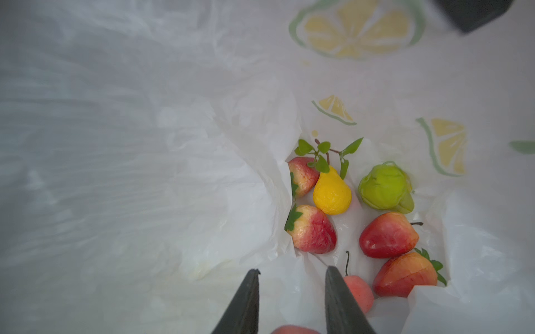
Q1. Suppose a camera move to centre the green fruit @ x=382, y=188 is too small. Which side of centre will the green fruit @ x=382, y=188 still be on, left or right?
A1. right

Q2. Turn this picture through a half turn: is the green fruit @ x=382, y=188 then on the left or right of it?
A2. left

